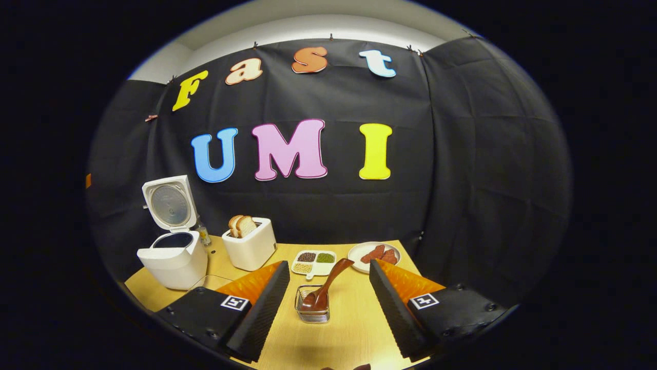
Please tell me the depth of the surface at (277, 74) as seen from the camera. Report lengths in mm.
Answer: 659 millimetres.
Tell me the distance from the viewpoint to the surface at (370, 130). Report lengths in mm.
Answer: 726 millimetres.
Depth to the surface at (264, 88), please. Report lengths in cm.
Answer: 67.4 centimetres.
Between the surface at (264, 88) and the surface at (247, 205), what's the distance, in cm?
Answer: 72.1 centimetres.
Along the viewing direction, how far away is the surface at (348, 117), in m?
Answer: 0.715 metres.
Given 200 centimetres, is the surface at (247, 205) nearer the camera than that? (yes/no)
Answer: Yes.
